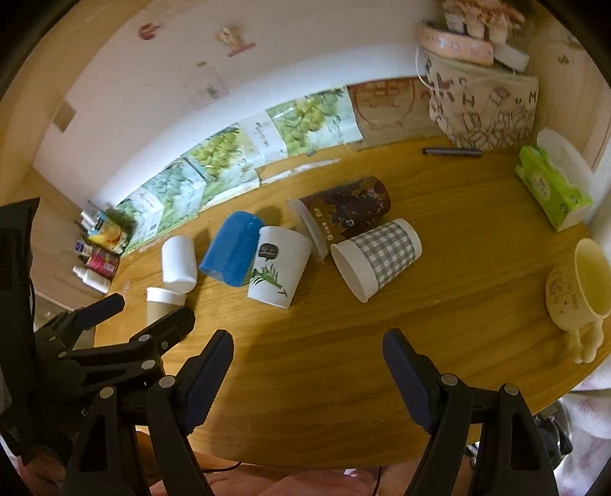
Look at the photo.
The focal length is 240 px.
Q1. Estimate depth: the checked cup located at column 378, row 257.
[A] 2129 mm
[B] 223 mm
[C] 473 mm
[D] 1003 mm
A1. B

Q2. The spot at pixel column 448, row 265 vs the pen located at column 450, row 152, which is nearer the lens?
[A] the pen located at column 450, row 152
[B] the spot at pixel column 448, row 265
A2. B

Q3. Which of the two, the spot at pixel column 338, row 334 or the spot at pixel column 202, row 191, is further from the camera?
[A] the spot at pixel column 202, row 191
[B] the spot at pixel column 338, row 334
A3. A

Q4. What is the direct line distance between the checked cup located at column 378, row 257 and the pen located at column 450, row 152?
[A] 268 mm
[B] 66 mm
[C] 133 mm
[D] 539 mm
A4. A

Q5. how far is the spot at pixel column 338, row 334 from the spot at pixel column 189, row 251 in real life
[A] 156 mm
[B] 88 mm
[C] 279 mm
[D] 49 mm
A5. C

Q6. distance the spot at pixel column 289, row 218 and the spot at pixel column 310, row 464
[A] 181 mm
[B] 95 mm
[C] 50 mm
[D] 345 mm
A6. D

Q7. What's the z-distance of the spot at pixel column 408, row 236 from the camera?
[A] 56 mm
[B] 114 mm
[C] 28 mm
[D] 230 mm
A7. D

